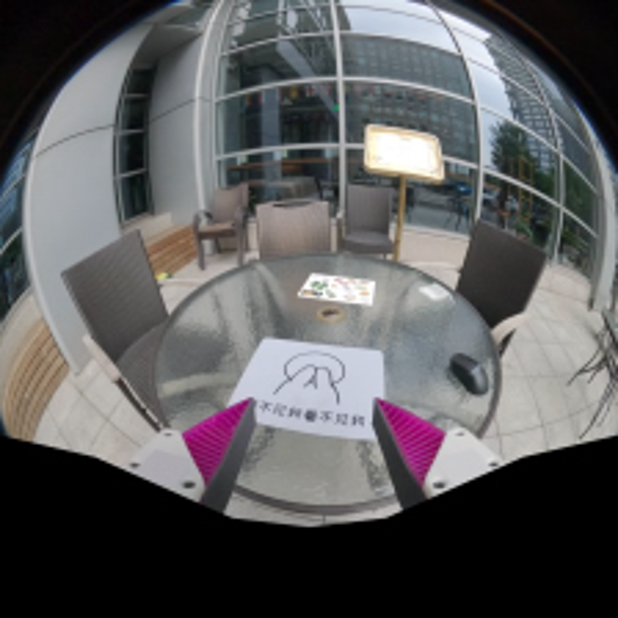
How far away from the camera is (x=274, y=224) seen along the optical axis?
1533 mm

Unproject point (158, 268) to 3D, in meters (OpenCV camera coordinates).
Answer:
(-1.931, -0.502, 2.626)

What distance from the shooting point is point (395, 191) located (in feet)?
9.129

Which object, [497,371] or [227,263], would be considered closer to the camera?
[497,371]

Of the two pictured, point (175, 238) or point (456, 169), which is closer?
point (456, 169)

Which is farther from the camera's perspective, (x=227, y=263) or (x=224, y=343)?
(x=227, y=263)

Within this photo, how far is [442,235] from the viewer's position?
271.5 centimetres

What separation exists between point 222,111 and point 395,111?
2.507 meters

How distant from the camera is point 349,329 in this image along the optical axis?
561mm

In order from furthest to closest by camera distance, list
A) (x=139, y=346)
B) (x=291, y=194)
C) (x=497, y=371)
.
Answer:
(x=291, y=194) > (x=139, y=346) > (x=497, y=371)

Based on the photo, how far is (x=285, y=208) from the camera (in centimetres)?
153.1

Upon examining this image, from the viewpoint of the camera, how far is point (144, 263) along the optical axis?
1031 millimetres

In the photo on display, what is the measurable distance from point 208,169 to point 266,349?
131.48 inches

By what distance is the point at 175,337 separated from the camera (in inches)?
21.63

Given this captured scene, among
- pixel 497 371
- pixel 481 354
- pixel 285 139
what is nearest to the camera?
pixel 497 371

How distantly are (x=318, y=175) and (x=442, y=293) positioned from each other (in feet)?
9.261

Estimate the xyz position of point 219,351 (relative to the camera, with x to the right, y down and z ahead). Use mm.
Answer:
(-202, 98, 510)

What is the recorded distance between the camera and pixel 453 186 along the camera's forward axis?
7.997 ft

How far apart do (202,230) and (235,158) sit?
134.5 cm

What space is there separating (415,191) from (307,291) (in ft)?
9.275

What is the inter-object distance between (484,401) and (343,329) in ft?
1.187

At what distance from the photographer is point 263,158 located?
2.930 meters

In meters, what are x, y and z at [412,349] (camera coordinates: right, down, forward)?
(0.228, 0.090, 0.496)
